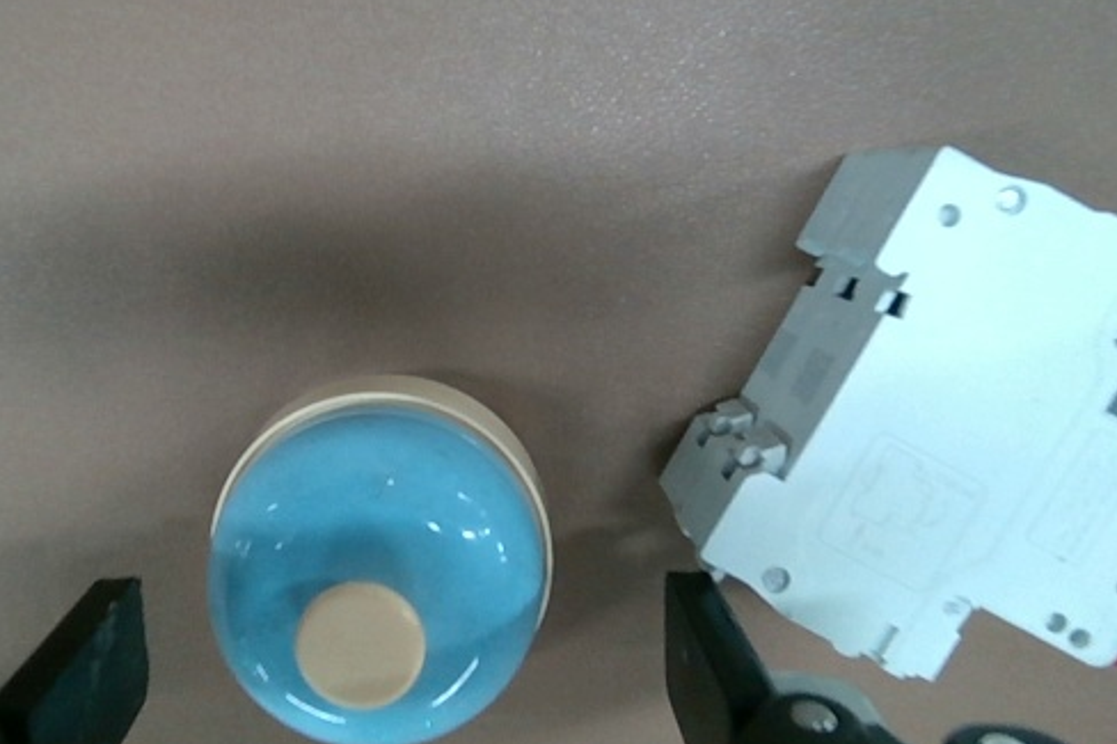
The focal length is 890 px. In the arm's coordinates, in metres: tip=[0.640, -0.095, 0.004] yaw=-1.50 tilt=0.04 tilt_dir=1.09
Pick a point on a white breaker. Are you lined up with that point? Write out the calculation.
White breaker: pixel (953, 424)
Going straight down, the gripper lands at: (404, 591)
Offset right in the image ≈ 0.087 m
Offset up in the image ≈ 0.037 m
Image right, in the arm's axes = (cos(yaw), sin(yaw)) = (cos(-1.50), sin(-1.50)) = (0.071, -0.997)
Image up, in the arm's axes = (-sin(yaw), cos(yaw)) = (0.997, 0.071)
Move = offset right · image right + offset up · image up = 0.087 · (0.071, -0.997) + 0.037 · (0.997, 0.071) = (0.043, -0.084) m
Target = tip + move = (0.640, -0.095) + (0.043, -0.084) = (0.683, -0.179) m
Distance to move = √(0.043² + (-0.084)²) = 0.094 m
Lined up (within 0.02 m)? 0.094 ≥ 0.02, so no
